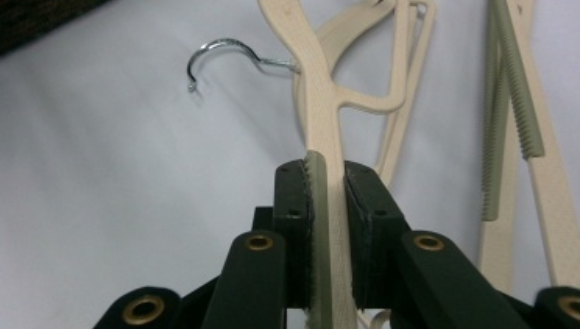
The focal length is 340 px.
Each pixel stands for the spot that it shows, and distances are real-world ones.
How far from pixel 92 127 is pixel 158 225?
0.322 feet

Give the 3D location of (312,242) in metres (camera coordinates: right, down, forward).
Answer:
(0.006, 0.019, 0.083)

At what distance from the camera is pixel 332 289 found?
0.08 metres

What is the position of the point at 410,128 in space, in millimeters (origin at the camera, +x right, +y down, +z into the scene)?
(70, -21, 195)

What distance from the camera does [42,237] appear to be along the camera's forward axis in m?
0.20

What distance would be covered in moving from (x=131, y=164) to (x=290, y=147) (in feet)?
0.33

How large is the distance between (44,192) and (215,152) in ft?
0.37

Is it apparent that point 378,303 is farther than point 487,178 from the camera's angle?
No

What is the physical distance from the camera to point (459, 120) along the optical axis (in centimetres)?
19.2

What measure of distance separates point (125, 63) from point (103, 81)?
22mm

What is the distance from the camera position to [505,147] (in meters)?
0.17

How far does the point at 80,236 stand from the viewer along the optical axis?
0.19m

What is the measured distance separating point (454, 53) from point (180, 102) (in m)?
0.18

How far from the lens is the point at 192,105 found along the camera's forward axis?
0.23 m

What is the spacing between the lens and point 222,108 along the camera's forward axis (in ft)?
0.74

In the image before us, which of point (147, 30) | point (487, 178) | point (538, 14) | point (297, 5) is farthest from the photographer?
point (147, 30)

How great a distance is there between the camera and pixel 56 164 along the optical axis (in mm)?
224

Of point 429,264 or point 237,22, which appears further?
point 237,22

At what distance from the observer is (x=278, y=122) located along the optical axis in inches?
8.34

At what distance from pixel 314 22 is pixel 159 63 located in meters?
0.12

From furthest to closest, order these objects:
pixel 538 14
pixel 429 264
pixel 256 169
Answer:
pixel 538 14, pixel 256 169, pixel 429 264

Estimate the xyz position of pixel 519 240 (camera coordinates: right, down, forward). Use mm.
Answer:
(108, 36, 157)

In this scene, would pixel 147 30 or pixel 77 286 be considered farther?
pixel 147 30
